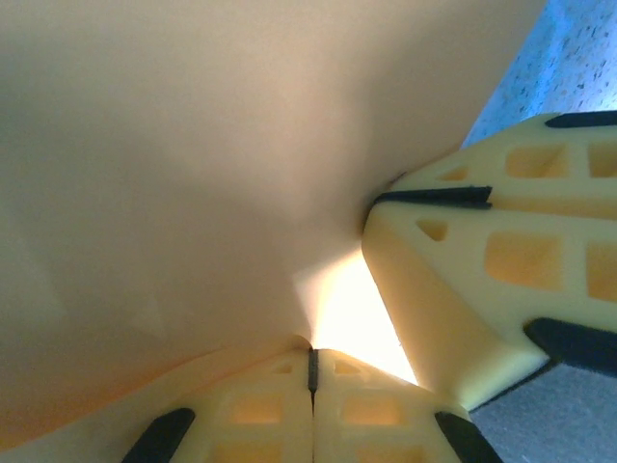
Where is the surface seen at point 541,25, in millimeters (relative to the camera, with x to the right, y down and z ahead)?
(52, -46, 83)

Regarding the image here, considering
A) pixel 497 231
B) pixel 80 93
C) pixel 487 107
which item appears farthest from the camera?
pixel 487 107

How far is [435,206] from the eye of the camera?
0.223 ft

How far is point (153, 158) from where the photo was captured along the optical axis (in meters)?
0.046

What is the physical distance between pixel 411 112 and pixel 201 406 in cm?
6.5

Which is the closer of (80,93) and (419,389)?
(80,93)

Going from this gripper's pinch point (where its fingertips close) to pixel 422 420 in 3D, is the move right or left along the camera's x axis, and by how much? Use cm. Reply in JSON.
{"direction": "right", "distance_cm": 1.7}

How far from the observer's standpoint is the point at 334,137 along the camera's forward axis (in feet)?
0.204

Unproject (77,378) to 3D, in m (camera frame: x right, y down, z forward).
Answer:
(-0.034, 0.022, 0.055)

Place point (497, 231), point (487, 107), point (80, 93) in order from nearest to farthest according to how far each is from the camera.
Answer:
point (80, 93)
point (497, 231)
point (487, 107)

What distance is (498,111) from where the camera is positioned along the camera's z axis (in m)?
0.091

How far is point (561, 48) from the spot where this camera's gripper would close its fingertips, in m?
0.102

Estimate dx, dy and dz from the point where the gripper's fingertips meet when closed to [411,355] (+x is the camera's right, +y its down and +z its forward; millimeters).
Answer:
(19, -10, -20)

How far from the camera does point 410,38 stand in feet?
0.201

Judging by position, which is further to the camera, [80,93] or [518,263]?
[518,263]

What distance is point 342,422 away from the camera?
2.36 inches

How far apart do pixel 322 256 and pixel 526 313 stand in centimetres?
3.9

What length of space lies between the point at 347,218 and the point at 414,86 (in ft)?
0.090

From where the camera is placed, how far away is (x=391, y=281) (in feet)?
0.240

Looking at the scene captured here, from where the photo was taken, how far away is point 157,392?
2.65 inches

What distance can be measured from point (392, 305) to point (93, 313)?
5.3cm

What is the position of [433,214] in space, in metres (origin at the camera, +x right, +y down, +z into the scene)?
(0.022, -0.003, 0.067)

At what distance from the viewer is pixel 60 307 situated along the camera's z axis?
0.048 metres

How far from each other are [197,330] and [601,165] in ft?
0.255

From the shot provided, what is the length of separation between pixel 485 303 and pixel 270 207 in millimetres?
35

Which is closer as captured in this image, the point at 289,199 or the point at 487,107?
the point at 289,199
